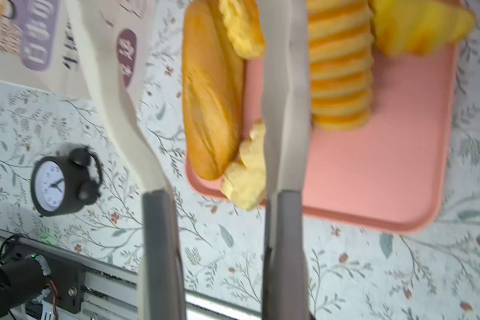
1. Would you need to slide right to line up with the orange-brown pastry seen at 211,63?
no
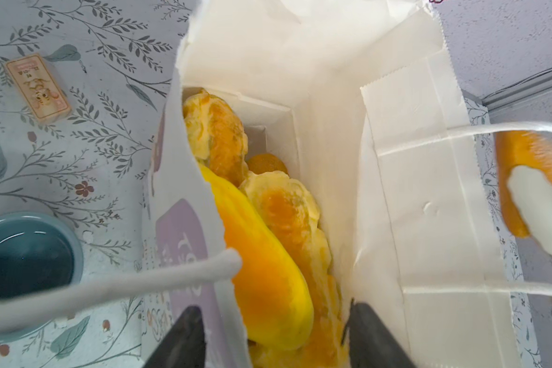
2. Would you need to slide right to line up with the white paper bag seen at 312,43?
yes
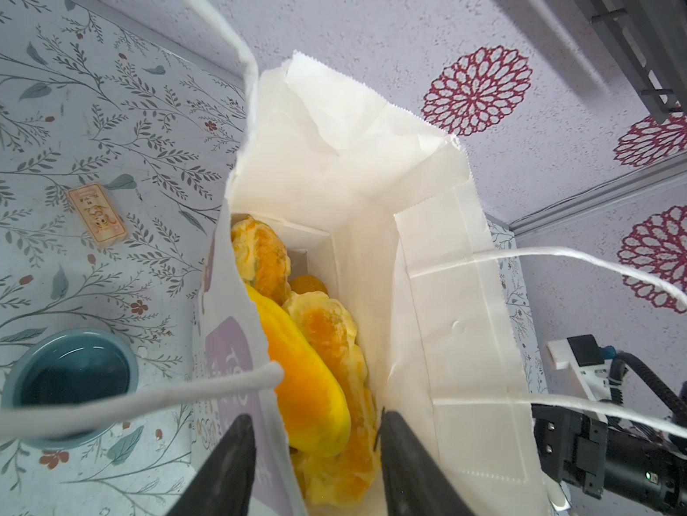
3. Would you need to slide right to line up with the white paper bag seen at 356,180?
yes
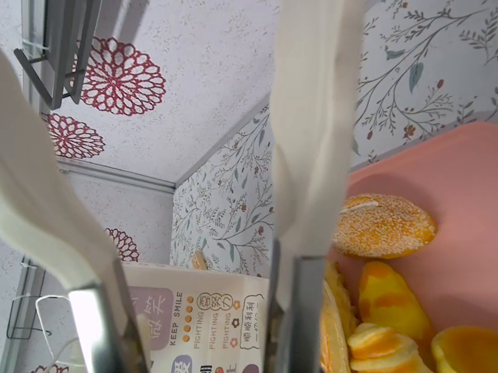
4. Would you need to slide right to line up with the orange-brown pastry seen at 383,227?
yes
